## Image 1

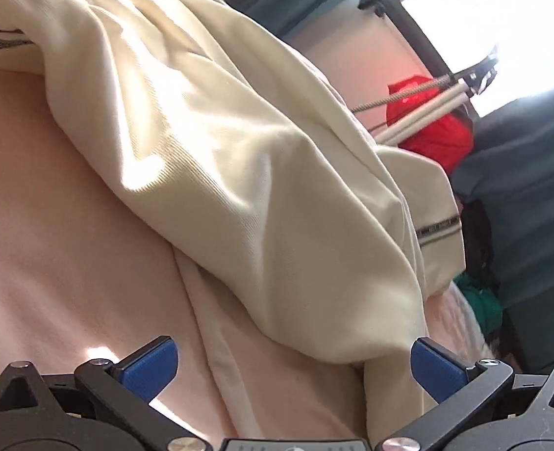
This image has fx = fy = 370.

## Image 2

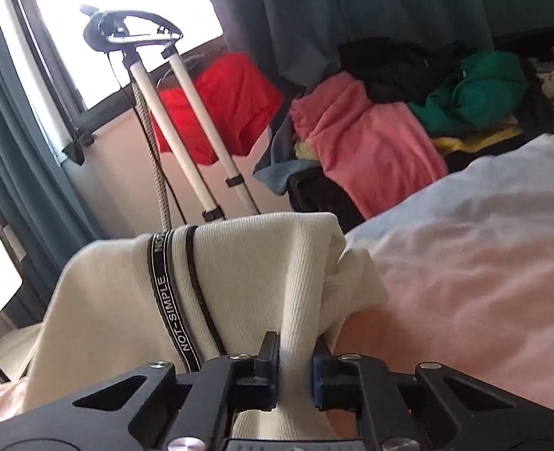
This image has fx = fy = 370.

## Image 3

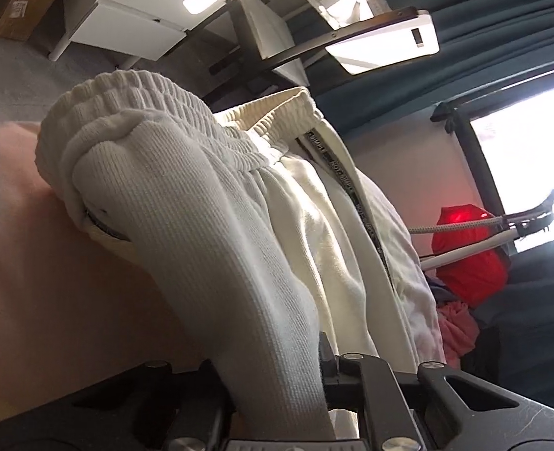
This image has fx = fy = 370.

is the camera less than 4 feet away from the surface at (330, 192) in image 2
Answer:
Yes
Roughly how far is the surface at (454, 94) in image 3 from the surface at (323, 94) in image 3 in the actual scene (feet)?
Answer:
2.1 feet
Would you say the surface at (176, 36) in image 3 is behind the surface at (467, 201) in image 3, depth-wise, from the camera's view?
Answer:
No
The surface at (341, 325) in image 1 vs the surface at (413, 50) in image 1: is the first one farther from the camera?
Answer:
No
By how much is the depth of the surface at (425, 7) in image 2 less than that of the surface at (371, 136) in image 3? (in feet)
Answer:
2.4 feet
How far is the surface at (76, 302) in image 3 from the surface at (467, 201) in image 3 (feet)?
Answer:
5.8 feet
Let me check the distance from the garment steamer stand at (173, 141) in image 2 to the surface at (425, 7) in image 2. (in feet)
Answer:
3.2 feet
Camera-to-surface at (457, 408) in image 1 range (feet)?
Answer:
0.2 feet
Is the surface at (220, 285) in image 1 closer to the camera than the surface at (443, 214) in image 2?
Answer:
Yes
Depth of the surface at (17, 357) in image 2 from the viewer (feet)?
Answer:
3.2 feet
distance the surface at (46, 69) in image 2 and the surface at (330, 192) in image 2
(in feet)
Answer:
4.3 feet
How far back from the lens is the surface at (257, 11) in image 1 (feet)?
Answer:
5.1 feet
